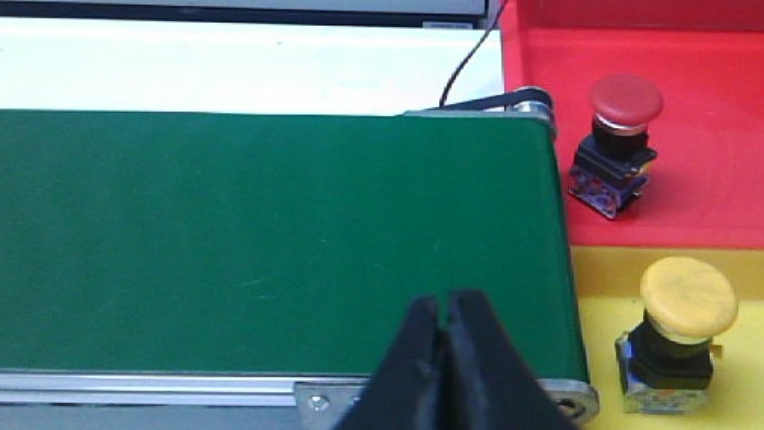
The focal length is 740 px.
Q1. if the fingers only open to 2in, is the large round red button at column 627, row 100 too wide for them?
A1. no

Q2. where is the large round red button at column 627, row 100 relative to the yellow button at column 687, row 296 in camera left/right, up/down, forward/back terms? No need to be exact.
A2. left by 0in, up by 3in and forward by 3in

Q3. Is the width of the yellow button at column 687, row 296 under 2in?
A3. yes

